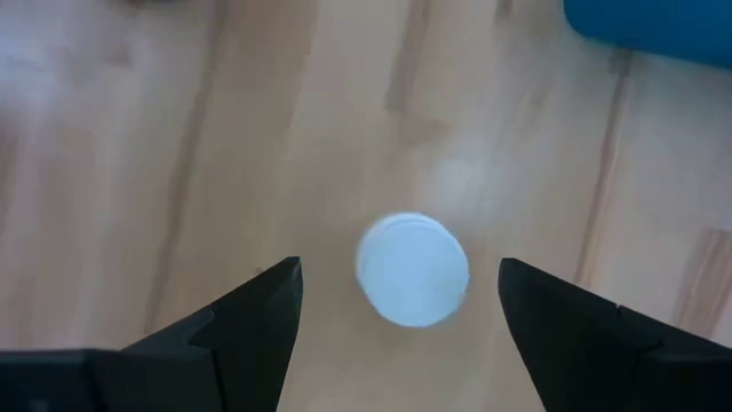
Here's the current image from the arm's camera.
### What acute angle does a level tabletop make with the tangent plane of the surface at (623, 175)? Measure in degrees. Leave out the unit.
0

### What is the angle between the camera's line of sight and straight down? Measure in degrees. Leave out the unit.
1

